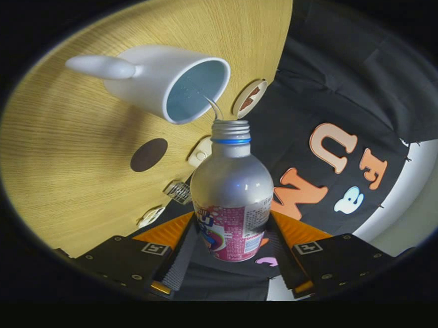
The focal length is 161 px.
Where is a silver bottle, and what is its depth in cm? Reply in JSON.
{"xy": [231, 189], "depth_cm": 10.3}
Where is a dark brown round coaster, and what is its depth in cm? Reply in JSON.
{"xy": [149, 155], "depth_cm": 31.2}
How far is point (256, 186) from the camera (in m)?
0.107
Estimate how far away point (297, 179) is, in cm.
75.2
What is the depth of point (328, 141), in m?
0.751
